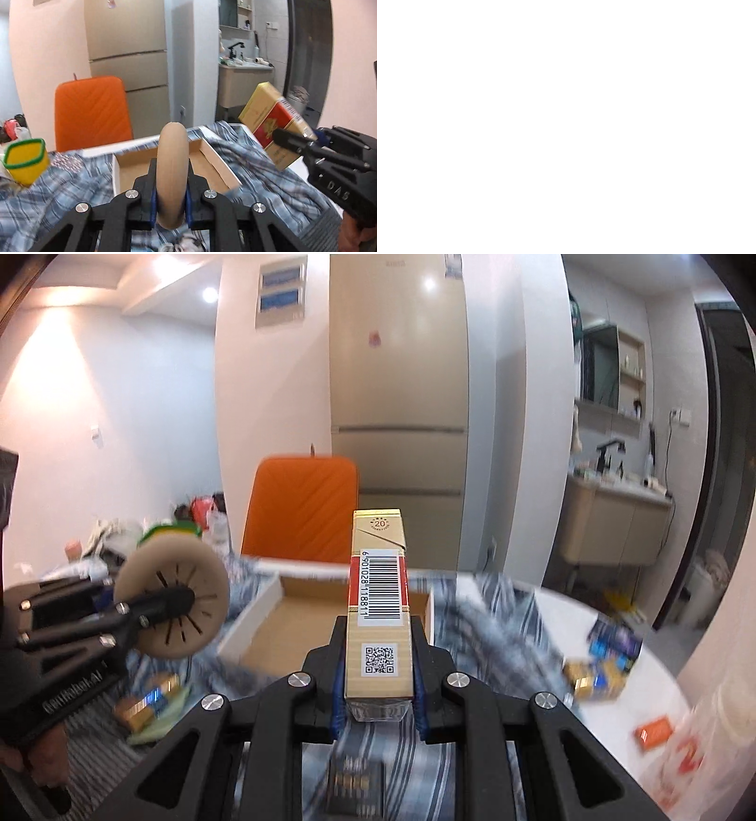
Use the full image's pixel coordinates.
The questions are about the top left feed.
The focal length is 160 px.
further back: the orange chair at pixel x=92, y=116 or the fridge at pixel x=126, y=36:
The fridge.
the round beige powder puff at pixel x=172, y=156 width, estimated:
1.7 centimetres.
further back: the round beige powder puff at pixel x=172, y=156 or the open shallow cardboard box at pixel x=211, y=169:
The open shallow cardboard box.
